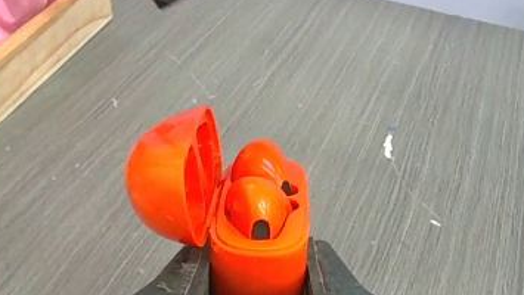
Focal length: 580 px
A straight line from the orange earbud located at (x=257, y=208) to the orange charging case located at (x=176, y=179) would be 17 mm long.
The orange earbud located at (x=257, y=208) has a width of 13 mm.
